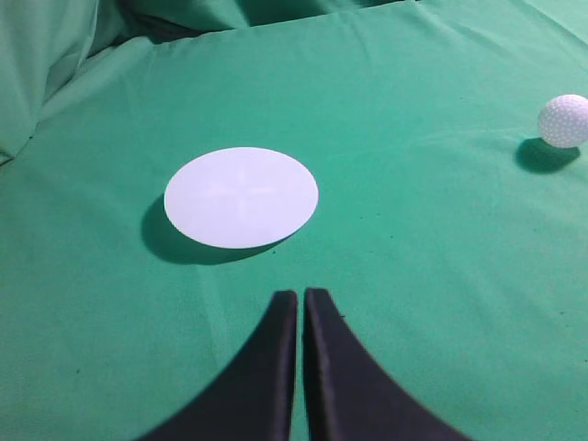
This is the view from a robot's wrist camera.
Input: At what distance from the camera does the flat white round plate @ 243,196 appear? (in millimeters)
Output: 350 mm
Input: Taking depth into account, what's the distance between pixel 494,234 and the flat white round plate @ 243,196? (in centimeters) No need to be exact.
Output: 18 cm
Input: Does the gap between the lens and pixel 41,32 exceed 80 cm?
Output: no
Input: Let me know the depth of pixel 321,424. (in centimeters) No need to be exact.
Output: 7 cm
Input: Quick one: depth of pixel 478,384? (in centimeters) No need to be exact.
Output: 22 cm
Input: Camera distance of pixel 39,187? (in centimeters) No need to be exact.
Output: 40 cm
